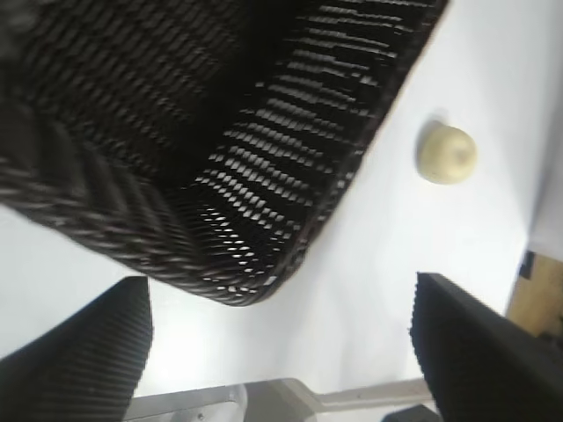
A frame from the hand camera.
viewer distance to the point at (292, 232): 28.9 centimeters
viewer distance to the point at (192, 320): 38.4 centimeters
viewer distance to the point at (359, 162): 30.6 centimeters
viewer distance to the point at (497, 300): 83.3 centimeters
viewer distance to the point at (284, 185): 31.5 centimeters
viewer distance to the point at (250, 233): 29.9 centimeters
